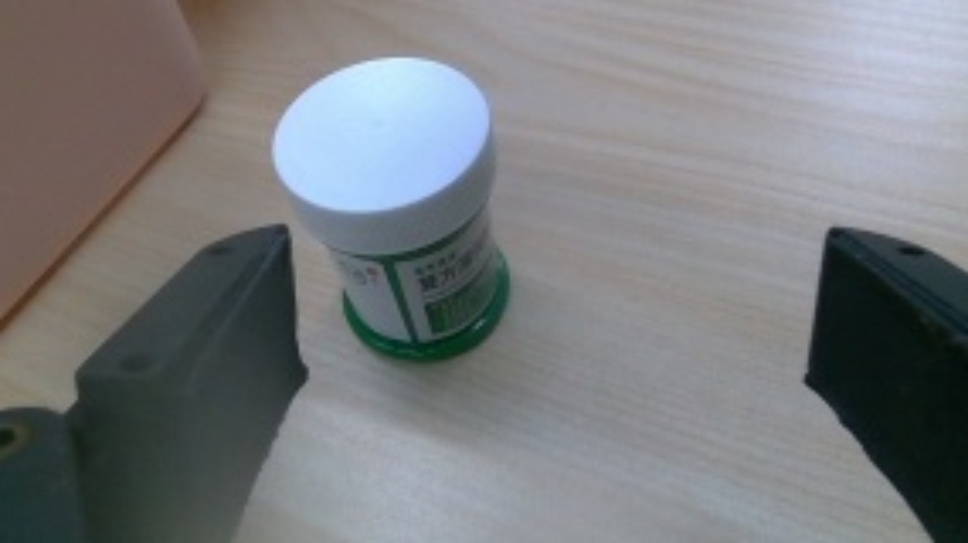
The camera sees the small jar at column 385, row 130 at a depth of 13 centimetres.
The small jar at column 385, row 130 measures 3 centimetres across.
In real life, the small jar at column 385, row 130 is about 6 centimetres long.
